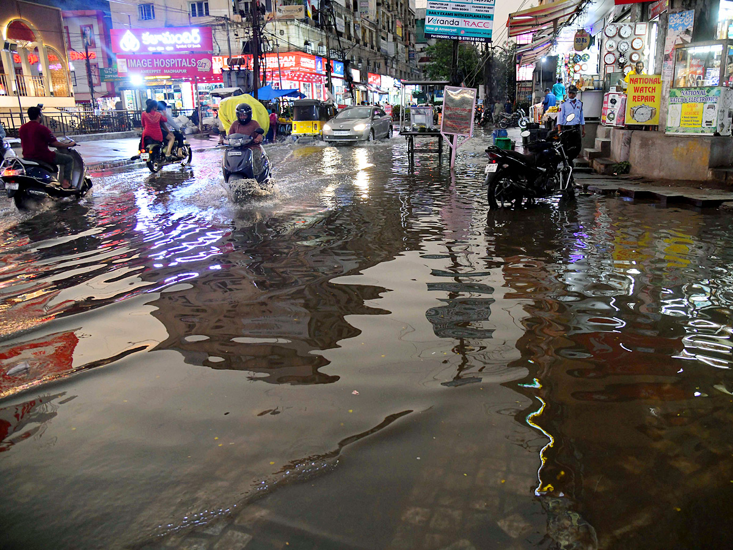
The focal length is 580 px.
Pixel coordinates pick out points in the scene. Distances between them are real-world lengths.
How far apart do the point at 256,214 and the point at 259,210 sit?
0.33m

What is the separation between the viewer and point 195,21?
46000 millimetres

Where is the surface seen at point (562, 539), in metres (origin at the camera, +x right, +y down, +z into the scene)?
(0.69, 0.93, 2.03)

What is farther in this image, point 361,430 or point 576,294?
point 576,294

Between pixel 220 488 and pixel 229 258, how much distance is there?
3803mm

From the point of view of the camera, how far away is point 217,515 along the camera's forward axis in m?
2.17

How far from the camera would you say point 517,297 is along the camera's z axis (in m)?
4.57

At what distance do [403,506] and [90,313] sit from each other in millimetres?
3202

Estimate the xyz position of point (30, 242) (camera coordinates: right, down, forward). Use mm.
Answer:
(-4031, -384, 6922)

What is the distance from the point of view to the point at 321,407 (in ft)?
9.69

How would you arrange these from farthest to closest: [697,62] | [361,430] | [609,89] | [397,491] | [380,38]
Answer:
[380,38], [609,89], [697,62], [361,430], [397,491]

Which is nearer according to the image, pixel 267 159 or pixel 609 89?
pixel 267 159

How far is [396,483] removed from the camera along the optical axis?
7.70ft

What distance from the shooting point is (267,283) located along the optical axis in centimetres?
505

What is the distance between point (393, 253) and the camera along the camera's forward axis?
6055 millimetres

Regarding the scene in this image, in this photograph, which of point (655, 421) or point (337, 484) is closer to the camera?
point (337, 484)

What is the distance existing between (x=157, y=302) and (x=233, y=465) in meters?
2.49

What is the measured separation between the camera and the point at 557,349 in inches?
141

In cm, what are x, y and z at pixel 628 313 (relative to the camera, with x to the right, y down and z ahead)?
(191, 28, 420)

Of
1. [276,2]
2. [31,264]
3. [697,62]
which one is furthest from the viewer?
[276,2]

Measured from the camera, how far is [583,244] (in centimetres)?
636

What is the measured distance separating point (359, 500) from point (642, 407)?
1.58 metres

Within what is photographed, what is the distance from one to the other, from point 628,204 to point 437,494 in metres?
7.94
